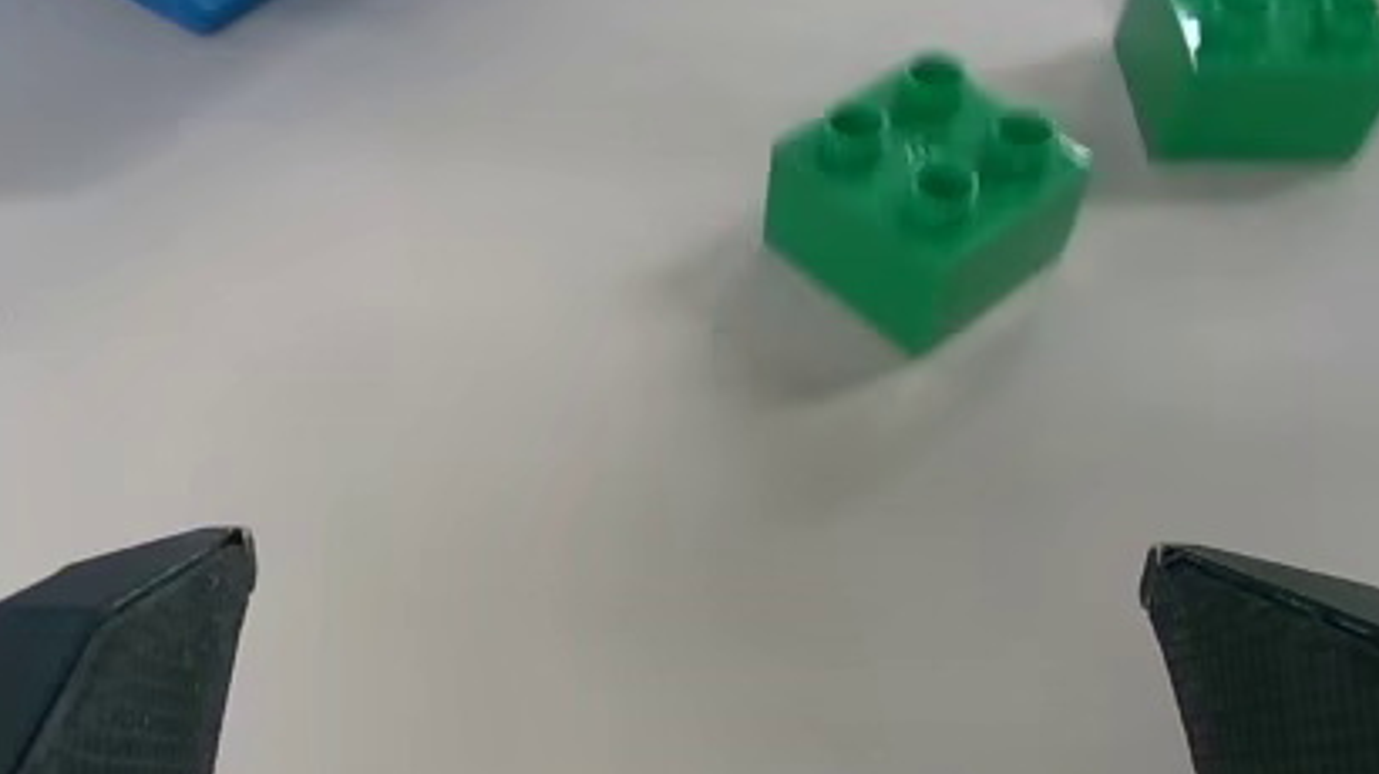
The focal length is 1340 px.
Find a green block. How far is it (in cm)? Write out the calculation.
Location: (926, 193)
Endpoints: (824, 118), (1030, 275)
Apparent size = sqrt((1030 - 824)^2 + (275 - 118)^2) = 259 px
Physical size ≈ 3.8 cm
Depth = focal length * physical size / apparent size = 1340 * 3.8 / 259 = 19.7 cm
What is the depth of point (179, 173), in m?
0.220
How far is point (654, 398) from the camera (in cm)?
18.8
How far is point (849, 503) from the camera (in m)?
0.177
